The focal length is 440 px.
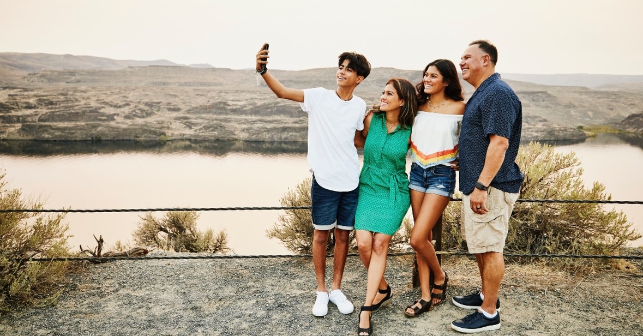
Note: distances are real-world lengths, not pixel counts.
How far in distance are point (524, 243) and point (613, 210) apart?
954 mm

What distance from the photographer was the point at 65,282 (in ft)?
11.9

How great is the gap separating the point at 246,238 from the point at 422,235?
23.6 feet

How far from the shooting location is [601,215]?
4.45 meters

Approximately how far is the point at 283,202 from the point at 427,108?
10.7 ft

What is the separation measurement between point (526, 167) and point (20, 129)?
3470cm

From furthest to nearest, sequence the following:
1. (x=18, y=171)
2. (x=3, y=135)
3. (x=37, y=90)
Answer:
1. (x=37, y=90)
2. (x=3, y=135)
3. (x=18, y=171)

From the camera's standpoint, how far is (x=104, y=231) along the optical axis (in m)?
10.5

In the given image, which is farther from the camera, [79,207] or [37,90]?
[37,90]

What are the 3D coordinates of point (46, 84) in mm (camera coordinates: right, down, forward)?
(-35382, -10703, 56768)

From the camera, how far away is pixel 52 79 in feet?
197

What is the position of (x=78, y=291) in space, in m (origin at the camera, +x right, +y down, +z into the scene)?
(-1.90, 0.96, 3.47)

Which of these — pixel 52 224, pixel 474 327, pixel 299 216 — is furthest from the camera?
pixel 299 216

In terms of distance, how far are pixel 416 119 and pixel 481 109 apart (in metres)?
0.43

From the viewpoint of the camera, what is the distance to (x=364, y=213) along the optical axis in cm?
278

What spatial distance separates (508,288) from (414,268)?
0.78 m

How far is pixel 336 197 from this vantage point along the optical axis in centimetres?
279

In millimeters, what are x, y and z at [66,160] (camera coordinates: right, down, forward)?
(-13882, -435, 24060)

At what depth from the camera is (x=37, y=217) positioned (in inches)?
157

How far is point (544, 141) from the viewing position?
26883mm

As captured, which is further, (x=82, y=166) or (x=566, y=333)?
(x=82, y=166)

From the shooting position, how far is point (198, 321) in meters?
2.95

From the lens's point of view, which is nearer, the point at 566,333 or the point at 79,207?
the point at 566,333
